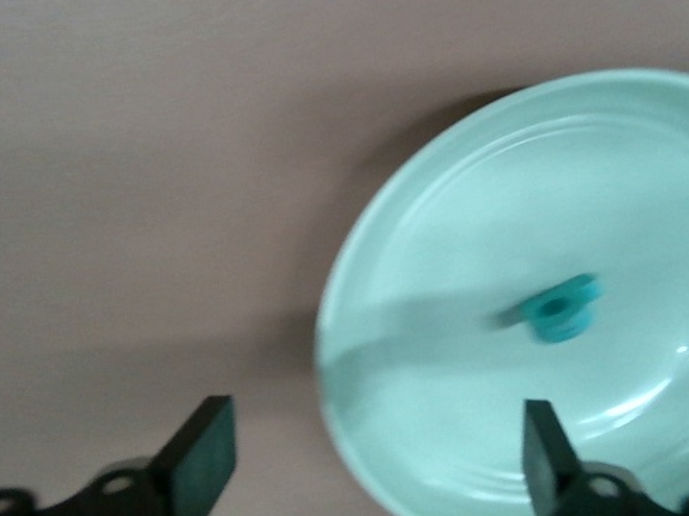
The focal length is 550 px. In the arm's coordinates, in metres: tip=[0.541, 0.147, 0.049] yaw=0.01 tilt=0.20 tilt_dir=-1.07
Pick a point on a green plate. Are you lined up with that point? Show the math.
Green plate: pixel (655, 181)
Spot straight below the gripper: (378, 344)
Gap right in the image: about 0.105 m
Gap up in the image: about 0.059 m
Image right, in the arm's axes = (cos(yaw), sin(yaw)) = (cos(0.01), sin(0.01)) = (1.000, 0.010)
Image up, in the arm's axes = (-sin(yaw), cos(yaw)) = (-0.010, 1.000)
Move = gap right * image right + gap up * image up = 0.105 * (1.000, 0.010) + 0.059 * (-0.010, 1.000) = (0.104, 0.060) m
Target = tip + move = (0.541, 0.147) + (0.104, 0.060) = (0.645, 0.207) m
Distance to move = sqrt(0.104^2 + 0.060^2) = 0.120 m
Lined up (within 0.02 m)? 0.120 >= 0.02, so no
